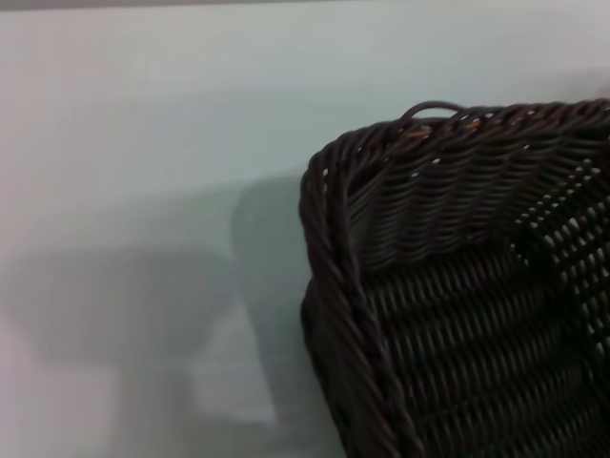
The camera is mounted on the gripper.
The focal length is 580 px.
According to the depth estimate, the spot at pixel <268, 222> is 32.5 cm from the camera.
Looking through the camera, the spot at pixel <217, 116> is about 34.9 cm away.
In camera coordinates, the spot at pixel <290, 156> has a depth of 34.9 cm.
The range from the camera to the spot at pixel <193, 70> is 36.0 cm.
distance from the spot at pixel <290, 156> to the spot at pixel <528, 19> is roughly 25.3 cm
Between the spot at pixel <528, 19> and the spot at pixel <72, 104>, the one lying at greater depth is the spot at pixel <528, 19>.
